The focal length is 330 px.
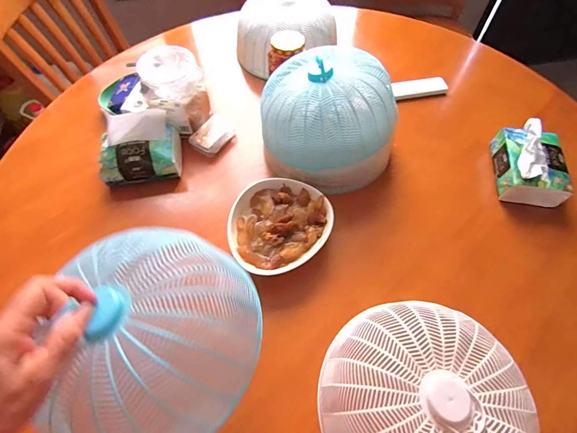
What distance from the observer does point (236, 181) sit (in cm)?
63.8

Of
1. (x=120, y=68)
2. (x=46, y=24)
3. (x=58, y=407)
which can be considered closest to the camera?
(x=58, y=407)

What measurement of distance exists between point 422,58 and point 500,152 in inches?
13.40

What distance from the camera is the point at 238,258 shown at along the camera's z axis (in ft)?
1.638

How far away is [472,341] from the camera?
37.3 cm

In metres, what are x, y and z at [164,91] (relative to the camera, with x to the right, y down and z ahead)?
(-0.229, -0.229, 0.611)

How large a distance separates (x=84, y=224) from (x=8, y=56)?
56.5 cm

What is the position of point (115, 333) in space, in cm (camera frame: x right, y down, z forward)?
(-15.1, 10.2, 28.9)

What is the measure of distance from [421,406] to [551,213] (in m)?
0.461

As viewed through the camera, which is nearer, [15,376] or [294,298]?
[15,376]

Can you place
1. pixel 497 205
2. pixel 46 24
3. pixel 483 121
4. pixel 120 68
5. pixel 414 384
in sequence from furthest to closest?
pixel 46 24
pixel 120 68
pixel 483 121
pixel 497 205
pixel 414 384

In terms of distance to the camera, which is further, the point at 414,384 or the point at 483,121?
the point at 483,121

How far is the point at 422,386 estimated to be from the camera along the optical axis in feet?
1.149

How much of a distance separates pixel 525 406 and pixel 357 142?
384mm

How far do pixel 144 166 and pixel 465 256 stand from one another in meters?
0.563

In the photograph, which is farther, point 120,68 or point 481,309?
point 120,68

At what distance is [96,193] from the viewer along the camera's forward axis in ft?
1.988

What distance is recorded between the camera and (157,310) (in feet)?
0.969

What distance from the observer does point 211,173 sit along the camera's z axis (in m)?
0.643

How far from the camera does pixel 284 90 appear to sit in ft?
1.744

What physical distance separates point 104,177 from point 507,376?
0.647 metres

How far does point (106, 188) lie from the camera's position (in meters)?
0.602

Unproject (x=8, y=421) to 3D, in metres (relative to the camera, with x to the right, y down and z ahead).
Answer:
(-0.185, 0.136, 0.220)
